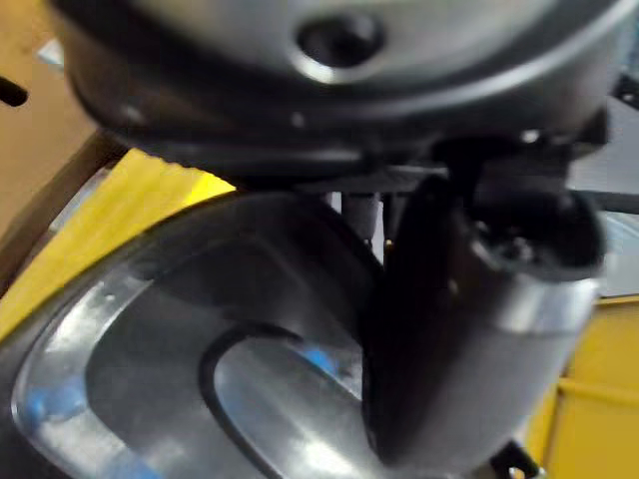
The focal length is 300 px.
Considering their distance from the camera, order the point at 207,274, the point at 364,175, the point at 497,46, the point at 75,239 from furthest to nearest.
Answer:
the point at 75,239 > the point at 207,274 > the point at 364,175 > the point at 497,46

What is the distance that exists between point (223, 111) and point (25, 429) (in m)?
0.089

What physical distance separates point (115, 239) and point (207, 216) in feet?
0.409

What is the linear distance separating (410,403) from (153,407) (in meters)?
0.068

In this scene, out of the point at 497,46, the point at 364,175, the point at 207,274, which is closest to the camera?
the point at 497,46

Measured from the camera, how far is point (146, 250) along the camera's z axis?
7.9 cm

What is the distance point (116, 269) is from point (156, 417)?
0.134ft

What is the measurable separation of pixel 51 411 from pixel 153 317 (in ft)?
0.102

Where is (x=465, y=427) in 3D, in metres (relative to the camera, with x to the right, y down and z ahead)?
(0.025, 0.032, 0.057)

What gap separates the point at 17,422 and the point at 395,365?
0.298 ft

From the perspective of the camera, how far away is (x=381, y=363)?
0.070m

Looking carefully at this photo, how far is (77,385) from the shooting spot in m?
0.077

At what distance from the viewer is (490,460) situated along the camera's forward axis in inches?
4.07

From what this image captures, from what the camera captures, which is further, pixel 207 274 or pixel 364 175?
pixel 207 274

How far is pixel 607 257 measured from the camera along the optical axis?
0.046 m

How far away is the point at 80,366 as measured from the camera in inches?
3.05

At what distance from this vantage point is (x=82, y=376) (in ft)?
0.255

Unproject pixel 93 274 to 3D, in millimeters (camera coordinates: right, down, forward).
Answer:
(-62, 4, 77)

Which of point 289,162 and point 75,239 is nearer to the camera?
point 289,162

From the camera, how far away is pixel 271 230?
3.33 inches

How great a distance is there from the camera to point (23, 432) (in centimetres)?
7.0

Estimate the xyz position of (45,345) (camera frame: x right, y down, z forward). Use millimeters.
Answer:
(-71, 21, 73)

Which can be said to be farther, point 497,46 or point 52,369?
point 52,369
